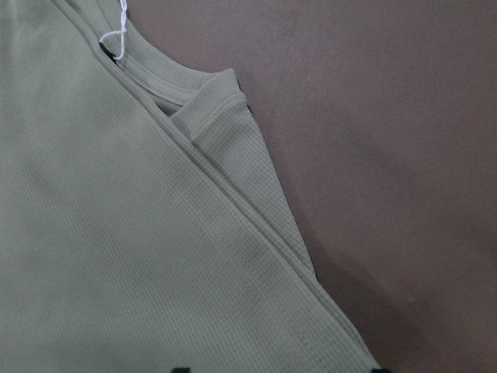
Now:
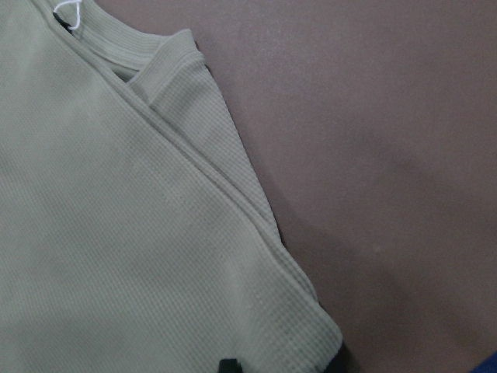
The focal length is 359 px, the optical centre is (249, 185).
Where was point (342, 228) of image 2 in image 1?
[375, 277]
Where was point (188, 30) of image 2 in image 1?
[231, 70]
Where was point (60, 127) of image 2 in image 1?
[102, 154]
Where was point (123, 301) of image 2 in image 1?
[161, 331]
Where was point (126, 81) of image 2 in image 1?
[169, 115]
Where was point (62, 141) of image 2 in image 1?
[103, 168]
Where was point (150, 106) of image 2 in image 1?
[192, 142]
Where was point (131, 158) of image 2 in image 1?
[172, 191]
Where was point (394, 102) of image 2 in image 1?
[431, 158]
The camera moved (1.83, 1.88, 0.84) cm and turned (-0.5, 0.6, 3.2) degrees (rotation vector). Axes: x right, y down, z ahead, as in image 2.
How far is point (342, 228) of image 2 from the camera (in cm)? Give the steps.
Same point in image 1: (375, 277)
Lens distortion: small
Without the rotation = (375, 277) rotated by (0.5, -0.6, -3.2) degrees = (375, 266)
Disparity in y = 266 - 228 = 38 px
Pixels from centre = 266 - 185 = 81 px
Depth = (focal length × move down - pixels from centre × move ahead) / disparity = (359 × 1.88 - 81 × 0.84) / 38 = (674.92 - 68.04) / 38 = 606.88 / 38 = 16.0 cm
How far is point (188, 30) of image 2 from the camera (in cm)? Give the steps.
Same point in image 1: (231, 70)
Lens distortion: small
Without the rotation = (231, 70) rotated by (0.5, -0.6, -3.2) degrees = (221, 68)
Disparity in y = 68 - 30 = 38 px
Pixels from centre = 68 - 185 = -117 px
Depth = (focal length × move down - pixels from centre × move ahead) / disparity = (359 × 1.88 - (-117) × 0.84) / 38 = (674.92 - (-98.28)) / 38 = 773.2 / 38 = 20.3 cm
